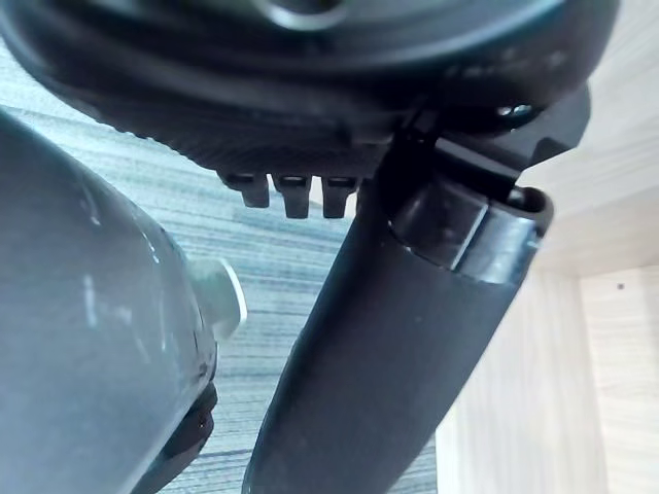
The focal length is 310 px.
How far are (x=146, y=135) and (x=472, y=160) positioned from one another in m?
0.063

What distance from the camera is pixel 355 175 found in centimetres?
9.8

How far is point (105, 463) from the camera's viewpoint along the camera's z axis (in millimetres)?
74

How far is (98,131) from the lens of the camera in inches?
16.65

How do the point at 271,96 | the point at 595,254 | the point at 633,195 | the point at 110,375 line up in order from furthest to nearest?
the point at 595,254 → the point at 633,195 → the point at 110,375 → the point at 271,96

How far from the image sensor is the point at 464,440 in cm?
48.4

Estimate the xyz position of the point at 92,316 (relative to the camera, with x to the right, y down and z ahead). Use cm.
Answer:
(-5.8, 1.2, 7.2)

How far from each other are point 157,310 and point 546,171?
363mm

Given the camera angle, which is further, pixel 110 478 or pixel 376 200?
pixel 110 478

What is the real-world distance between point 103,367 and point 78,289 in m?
0.020

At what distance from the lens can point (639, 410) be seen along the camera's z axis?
21.41 inches

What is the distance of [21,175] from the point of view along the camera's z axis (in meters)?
0.063

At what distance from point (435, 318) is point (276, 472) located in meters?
0.053

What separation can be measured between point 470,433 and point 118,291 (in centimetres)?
55.3

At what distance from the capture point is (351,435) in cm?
5.9

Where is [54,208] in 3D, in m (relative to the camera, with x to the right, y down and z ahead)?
(-0.064, -0.012, 0.068)

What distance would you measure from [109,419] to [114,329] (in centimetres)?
2.2

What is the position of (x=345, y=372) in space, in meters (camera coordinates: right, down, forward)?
(0.001, 0.020, 0.056)

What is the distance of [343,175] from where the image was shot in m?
0.099

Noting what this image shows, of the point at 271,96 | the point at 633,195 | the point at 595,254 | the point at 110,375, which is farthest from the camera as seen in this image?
the point at 595,254

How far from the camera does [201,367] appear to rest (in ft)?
0.377

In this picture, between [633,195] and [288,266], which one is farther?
[288,266]
